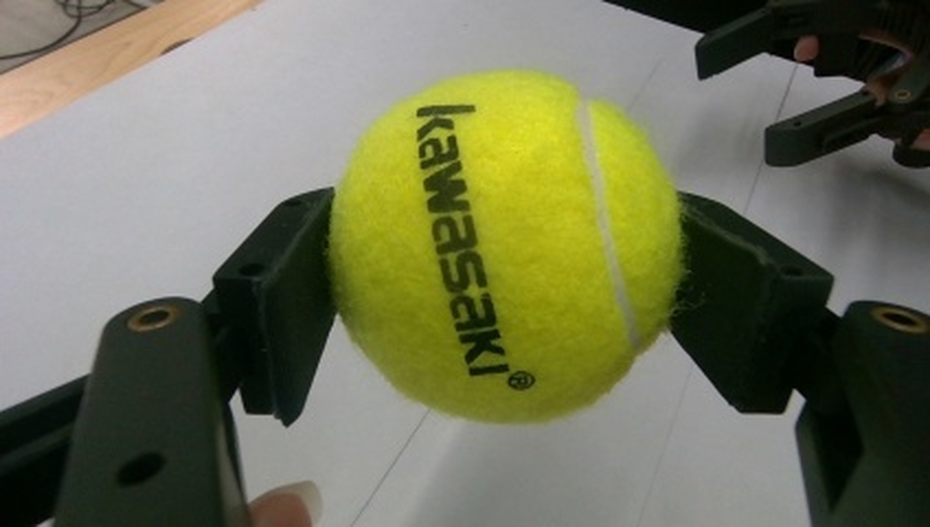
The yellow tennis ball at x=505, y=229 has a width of 6.5 cm.
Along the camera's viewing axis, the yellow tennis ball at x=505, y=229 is 7.5 cm out.
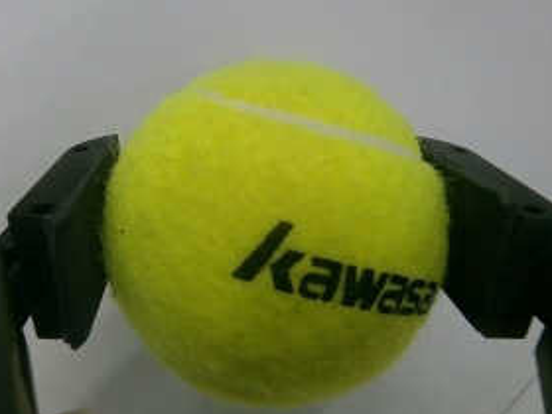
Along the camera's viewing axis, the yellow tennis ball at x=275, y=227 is 6.9 cm out.
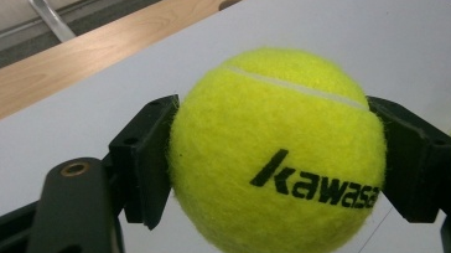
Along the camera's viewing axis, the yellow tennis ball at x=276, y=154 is 6.9 cm out.
